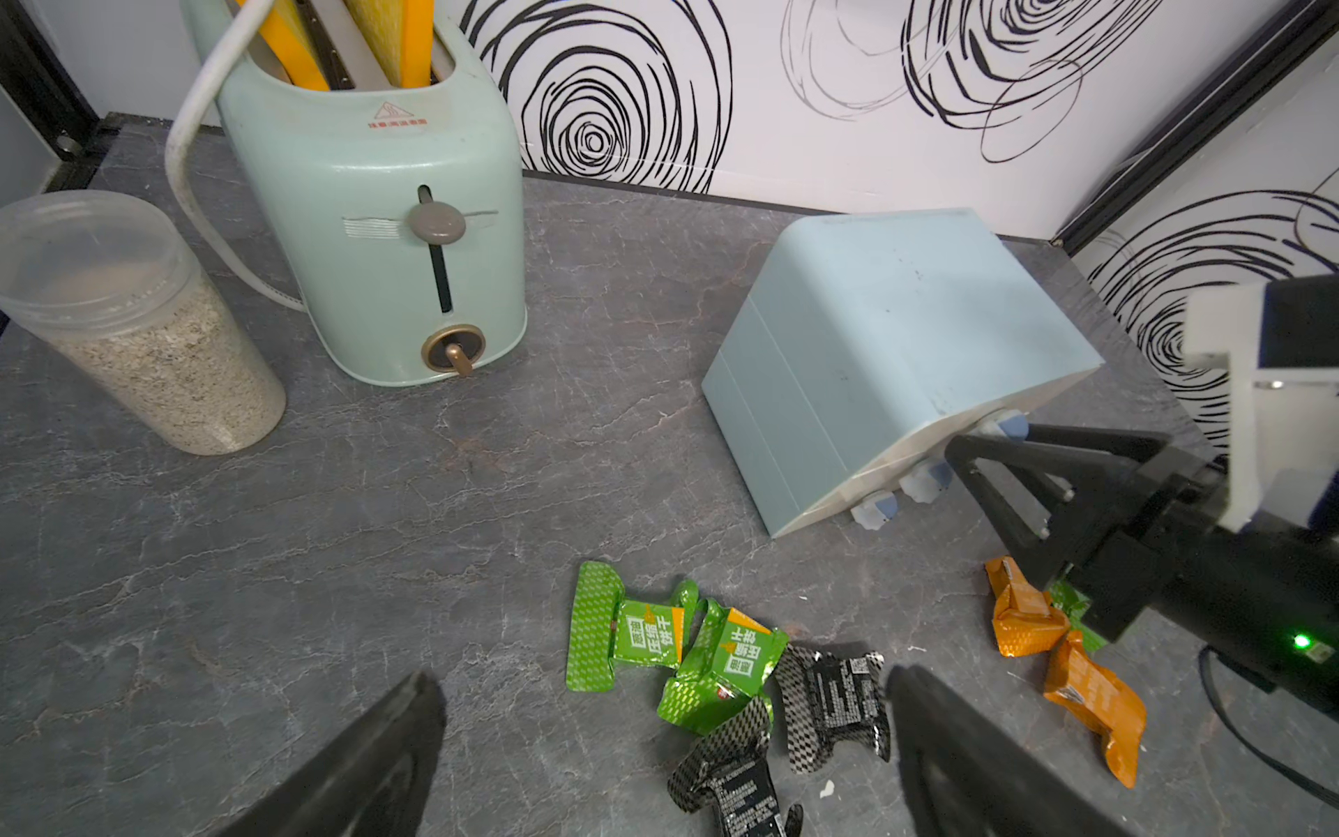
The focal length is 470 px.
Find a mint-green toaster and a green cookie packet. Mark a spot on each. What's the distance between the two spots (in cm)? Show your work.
Mint-green toaster: pixel (383, 176), depth ≈ 20.9 cm
Green cookie packet: pixel (621, 629), depth ≈ 27.7 cm
Offset in the image plane ≈ 23.9 cm
Depth offset = 27.7 - 20.9 = 6.8 cm
Straight-line distance = sqrt(offset in the image plane^2 + depth offset^2) = sqrt(23.9^2 + 6.8^2) = 24.8 cm
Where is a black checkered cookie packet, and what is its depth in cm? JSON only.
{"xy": [834, 710], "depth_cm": 28.7}
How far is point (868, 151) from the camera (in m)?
0.588
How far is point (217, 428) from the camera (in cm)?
26.3
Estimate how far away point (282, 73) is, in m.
0.220
